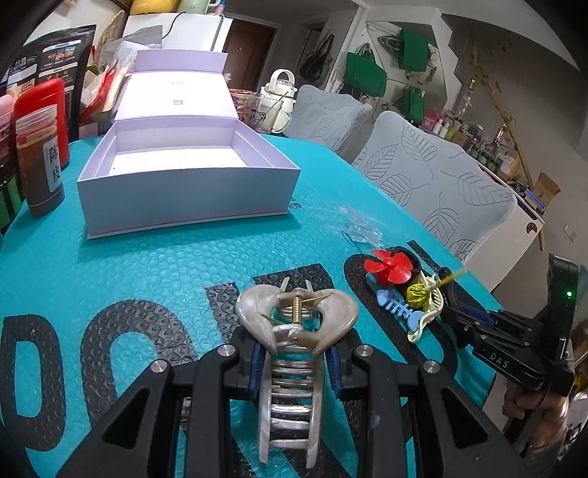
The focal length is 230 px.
the spot at (111, 355) observed depth: 93 mm
larger camera distance the spot at (373, 149) or the spot at (268, 138): The spot at (373, 149)
the spot at (373, 149) → the spot at (115, 172) length: 595 mm
sensor-to-spot at (132, 322) distance: 115 mm
the spot at (132, 322) distance from the spot at (198, 308): 49 mm
the spot at (218, 254) camera depth: 184 mm
